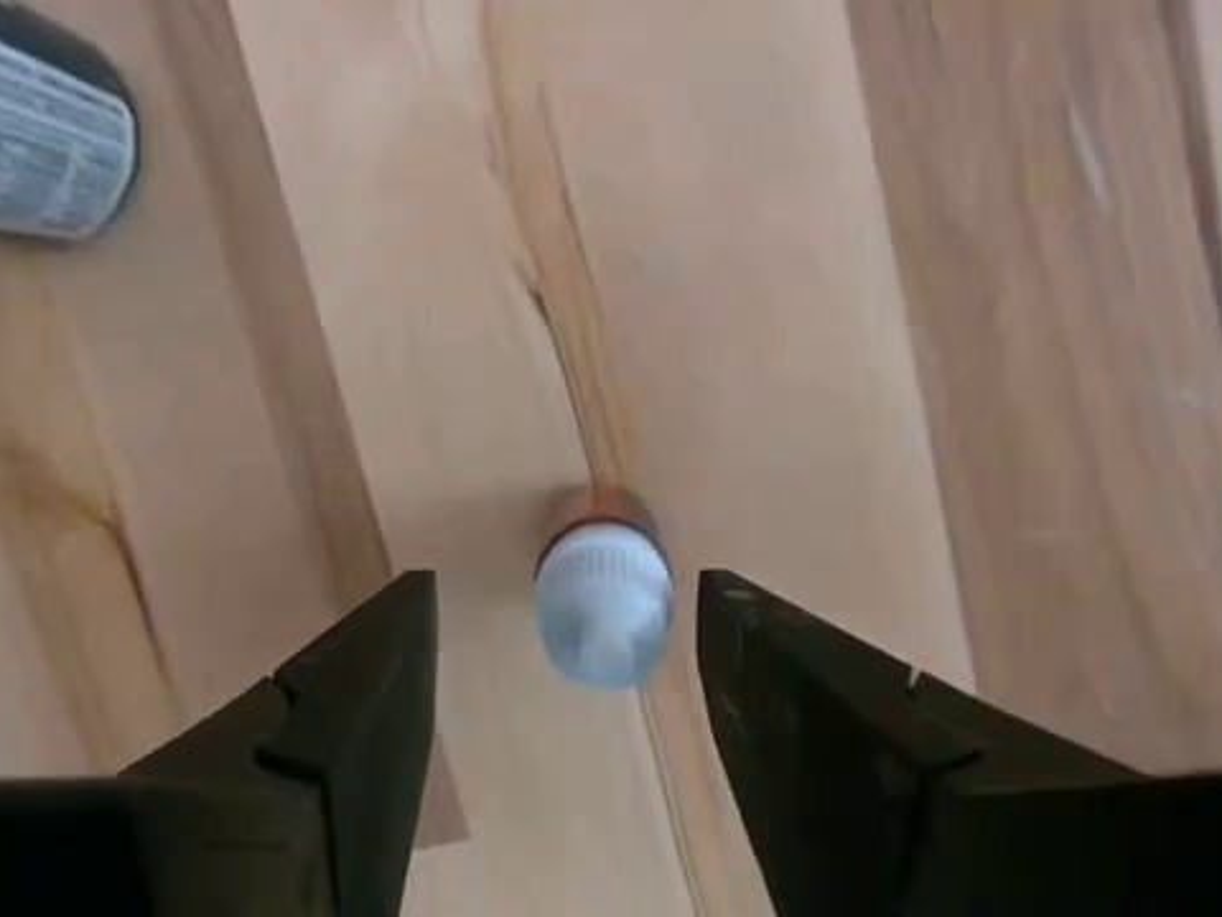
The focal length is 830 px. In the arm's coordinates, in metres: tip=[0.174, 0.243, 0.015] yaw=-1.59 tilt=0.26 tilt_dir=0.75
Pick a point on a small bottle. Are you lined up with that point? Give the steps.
Small bottle: at (604, 569)
Spot straight below the gripper: (574, 602)
Gap right in the image ~ 0.004 m
Gap up in the image ~ 0.007 m
Image right, in the arm's axes = (cos(yaw), sin(yaw)) = (cos(-1.59), sin(-1.59)) = (-0.019, -1.000)
Image up, in the arm's axes = (-sin(yaw), cos(yaw)) = (1.000, -0.019)
Move = gap right * image right + gap up * image up = 0.004 * (-0.019, -1.000) + 0.007 * (1.000, -0.019) = (0.007, -0.004) m
New position = tip + move = (0.174, 0.243) + (0.007, -0.004) = (0.181, 0.239) m
Length of the move = sqrt(0.007**2 + (-0.004)**2) = 0.008 m
Lined up (within 0.02 m)? 0.008 < 0.02, so yes
